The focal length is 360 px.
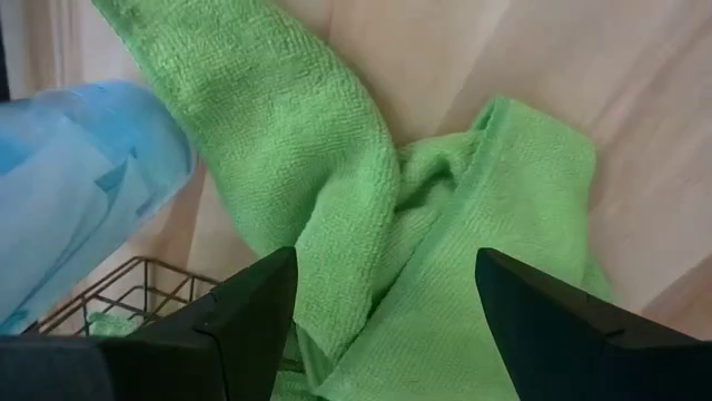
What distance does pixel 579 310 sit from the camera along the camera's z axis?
0.225ft

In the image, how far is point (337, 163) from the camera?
0.135m

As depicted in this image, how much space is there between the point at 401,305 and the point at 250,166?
3.07 inches

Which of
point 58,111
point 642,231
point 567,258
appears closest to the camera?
point 58,111

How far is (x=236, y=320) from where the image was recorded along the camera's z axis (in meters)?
0.064

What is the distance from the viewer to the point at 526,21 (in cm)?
12.0

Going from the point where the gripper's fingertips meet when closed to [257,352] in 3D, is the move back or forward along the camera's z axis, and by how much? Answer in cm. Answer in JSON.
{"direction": "back", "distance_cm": 3.5}

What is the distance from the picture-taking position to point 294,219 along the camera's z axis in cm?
14.6

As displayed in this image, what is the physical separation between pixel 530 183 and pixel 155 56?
5.37 inches

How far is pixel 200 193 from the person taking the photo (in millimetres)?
174

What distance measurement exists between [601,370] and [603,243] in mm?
119

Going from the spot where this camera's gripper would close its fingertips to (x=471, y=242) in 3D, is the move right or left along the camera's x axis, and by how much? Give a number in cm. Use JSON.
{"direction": "right", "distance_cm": 3.0}

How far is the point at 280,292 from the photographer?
88 millimetres

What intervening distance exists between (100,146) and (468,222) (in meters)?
0.125

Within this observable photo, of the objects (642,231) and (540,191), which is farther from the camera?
(642,231)

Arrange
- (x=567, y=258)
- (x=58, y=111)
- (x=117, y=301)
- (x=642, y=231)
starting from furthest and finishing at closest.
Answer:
(x=117, y=301), (x=642, y=231), (x=567, y=258), (x=58, y=111)

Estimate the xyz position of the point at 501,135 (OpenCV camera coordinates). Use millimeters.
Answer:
(49, -24, 124)

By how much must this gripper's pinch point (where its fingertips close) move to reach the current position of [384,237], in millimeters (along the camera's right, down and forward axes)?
(-1, -7, 21)

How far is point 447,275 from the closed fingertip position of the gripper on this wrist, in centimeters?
3.1

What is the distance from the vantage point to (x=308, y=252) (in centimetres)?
13.6

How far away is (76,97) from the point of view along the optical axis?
0.389ft

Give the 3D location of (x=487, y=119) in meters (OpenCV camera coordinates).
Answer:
(0.048, -0.031, 0.134)

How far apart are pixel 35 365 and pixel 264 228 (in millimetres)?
113

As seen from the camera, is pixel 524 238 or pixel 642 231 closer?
pixel 524 238

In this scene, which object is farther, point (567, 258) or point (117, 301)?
point (117, 301)

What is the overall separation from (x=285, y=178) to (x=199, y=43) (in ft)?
0.177

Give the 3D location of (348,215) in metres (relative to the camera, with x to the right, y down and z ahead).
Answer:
(-0.003, 0.004, 0.131)
